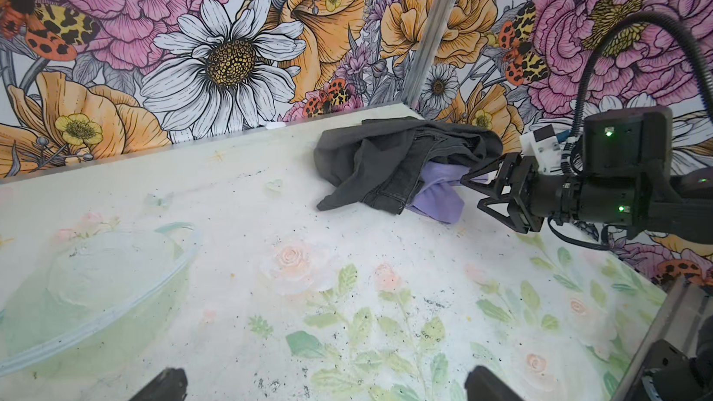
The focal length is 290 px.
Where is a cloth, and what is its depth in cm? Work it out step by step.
Position in the image: (439, 202)
Edges: (431, 217), (451, 164)
Size in the image = √((451 − 431)² + (217 − 164)²) = 57 px
Real size ≈ 10.8 cm
Depth = focal length × real size / size in the image = 290 × 10.8 / 57 = 54.9 cm
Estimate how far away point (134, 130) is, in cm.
55.4
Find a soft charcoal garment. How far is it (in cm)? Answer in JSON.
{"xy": [369, 157], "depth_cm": 53.0}
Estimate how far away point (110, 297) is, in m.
0.367
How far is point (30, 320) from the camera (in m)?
0.336
